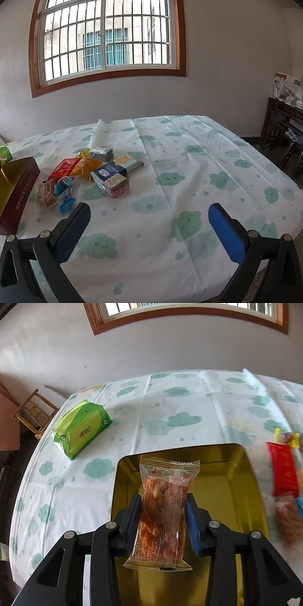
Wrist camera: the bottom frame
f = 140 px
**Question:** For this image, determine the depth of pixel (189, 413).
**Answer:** Roughly 291 mm.

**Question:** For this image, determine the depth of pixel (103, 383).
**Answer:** Roughly 1141 mm.

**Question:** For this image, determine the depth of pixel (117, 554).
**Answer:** Roughly 60 mm.

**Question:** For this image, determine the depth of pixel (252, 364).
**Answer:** Roughly 778 mm.

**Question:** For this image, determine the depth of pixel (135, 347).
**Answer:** Roughly 867 mm.

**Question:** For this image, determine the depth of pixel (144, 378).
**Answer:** Roughly 440 mm.

